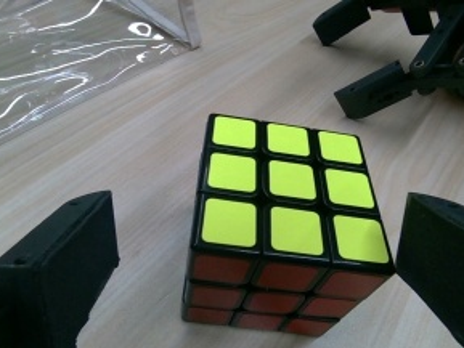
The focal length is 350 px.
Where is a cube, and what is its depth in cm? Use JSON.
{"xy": [283, 230], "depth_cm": 8.7}
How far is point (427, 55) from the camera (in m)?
0.187
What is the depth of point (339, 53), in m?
0.285
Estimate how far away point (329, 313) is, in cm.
10.5
